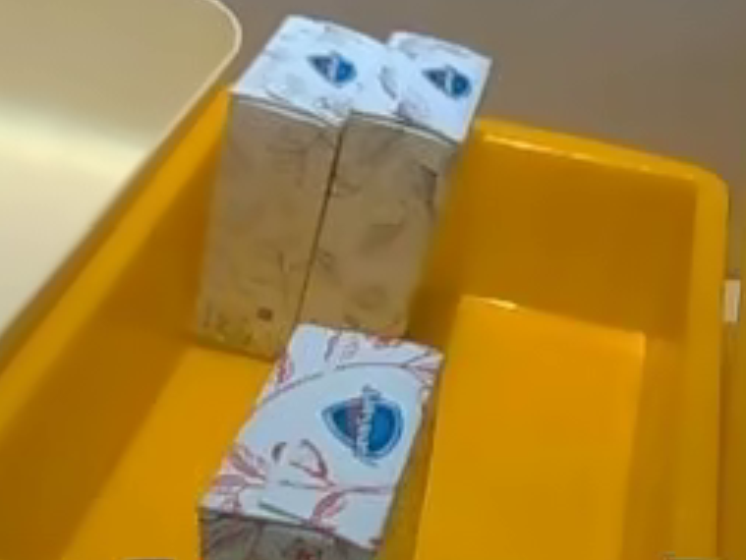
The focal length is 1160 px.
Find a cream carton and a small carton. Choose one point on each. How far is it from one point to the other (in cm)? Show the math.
Cream carton: pixel (296, 95), depth ≈ 34.3 cm
Small carton: pixel (316, 499), depth ≈ 22.2 cm
Difference across the image ≈ 10.6 cm
Depth difference = 34.3 - 22.2 = 12.1 cm
Distance = sqrt(difference across the image^2 + depth difference^2) = sqrt(10.6^2 + 12.1^2) = 16.1 cm
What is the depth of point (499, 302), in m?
0.440
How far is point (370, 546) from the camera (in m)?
0.216
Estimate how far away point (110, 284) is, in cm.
32.4
